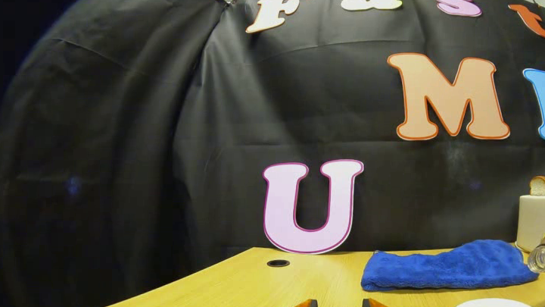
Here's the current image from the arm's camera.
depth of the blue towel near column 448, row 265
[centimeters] 30.5cm
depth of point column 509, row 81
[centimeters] 49.0cm
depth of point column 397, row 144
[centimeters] 65.0cm
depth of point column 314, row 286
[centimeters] 36.9cm
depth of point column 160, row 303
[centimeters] 27.9cm
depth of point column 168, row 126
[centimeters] 71.2cm
